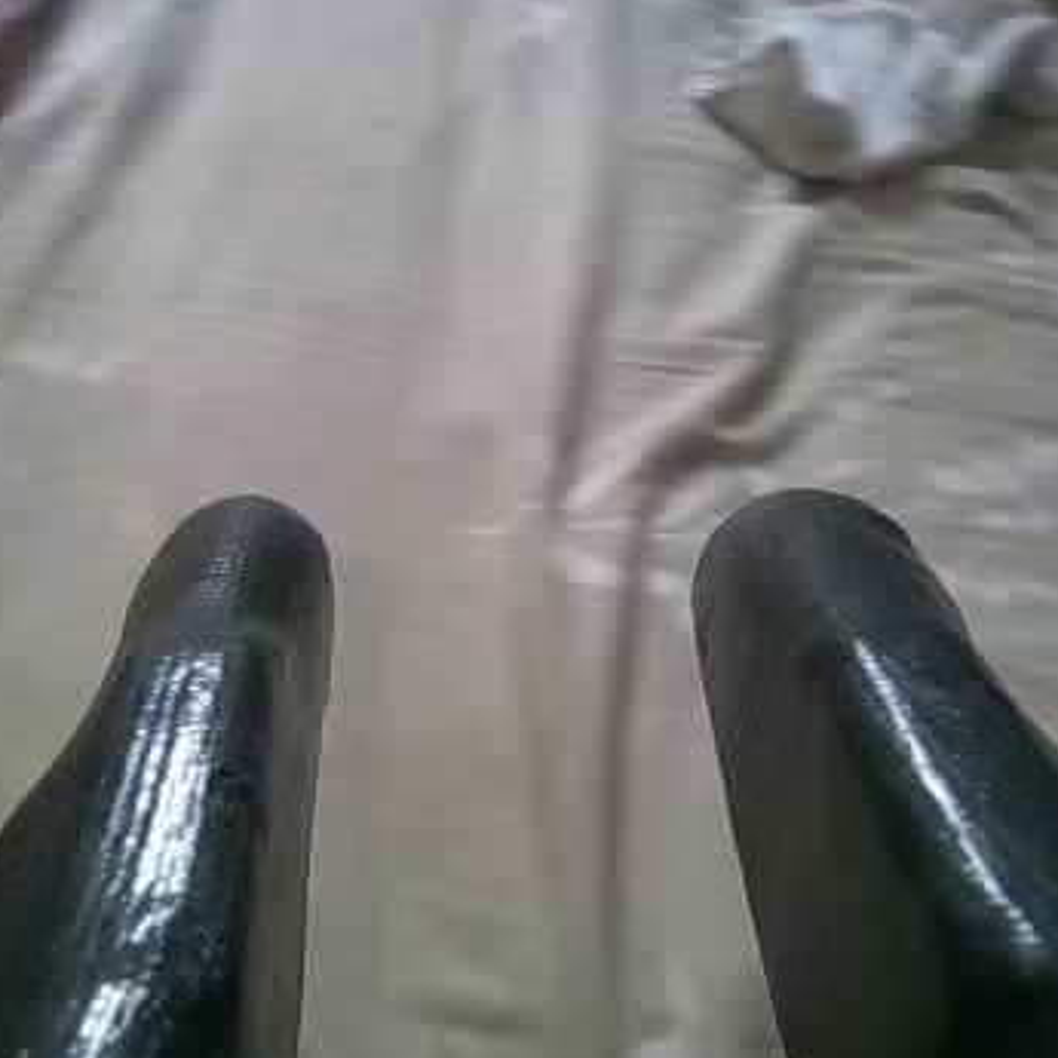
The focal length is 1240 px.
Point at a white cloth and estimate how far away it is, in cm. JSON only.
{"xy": [854, 87], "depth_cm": 62.0}
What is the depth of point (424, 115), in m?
0.622
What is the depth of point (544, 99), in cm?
63.3
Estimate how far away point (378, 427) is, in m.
0.486
